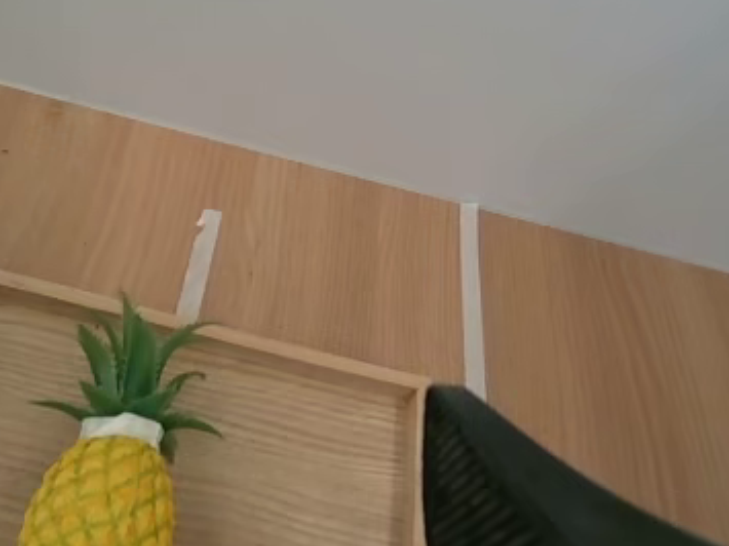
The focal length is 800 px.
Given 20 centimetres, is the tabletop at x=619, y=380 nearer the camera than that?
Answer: No
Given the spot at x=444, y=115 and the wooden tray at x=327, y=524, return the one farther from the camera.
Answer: spot at x=444, y=115
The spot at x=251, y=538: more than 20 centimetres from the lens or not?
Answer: Yes
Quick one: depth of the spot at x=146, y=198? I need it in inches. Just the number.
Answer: 18.2
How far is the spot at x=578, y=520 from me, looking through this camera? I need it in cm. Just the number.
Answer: 7.8
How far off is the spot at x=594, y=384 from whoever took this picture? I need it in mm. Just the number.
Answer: 484
